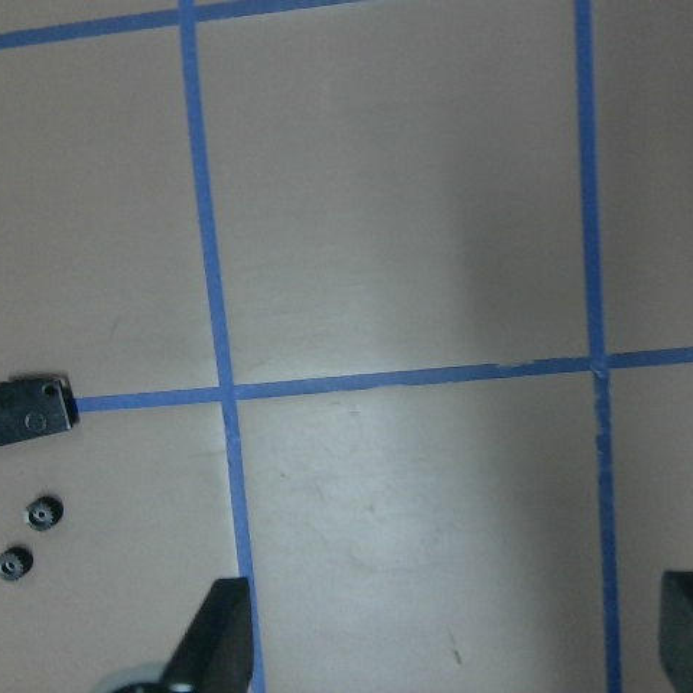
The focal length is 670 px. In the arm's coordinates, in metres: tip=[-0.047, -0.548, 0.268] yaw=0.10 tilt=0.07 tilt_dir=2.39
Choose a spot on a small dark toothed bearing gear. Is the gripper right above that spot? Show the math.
Small dark toothed bearing gear: pixel (44, 513)
Where the gripper would land: (442, 412)
Error right in the picture ≈ -0.272 m
Error up in the picture ≈ -0.066 m
Picture right, in the arm's axes = (cos(yaw), sin(yaw)) = (cos(0.10), sin(0.10)) = (0.995, 0.100)
Picture up, in the arm's axes = (-sin(yaw), cos(yaw)) = (-0.100, 0.995)
Move = error right * picture right + error up * picture up = -0.272 * (0.995, 0.100) + (-0.066) * (-0.100, 0.995) = (-0.264, -0.093) m
Goal = tip + move = (-0.047, -0.548) + (-0.264, -0.093) = (-0.311, -0.641) m
Length of the move = sqrt((-0.264)^2 + (-0.093)^2) = 0.280 m
Lined up (within 0.02 m)? 0.280 >= 0.02, so no
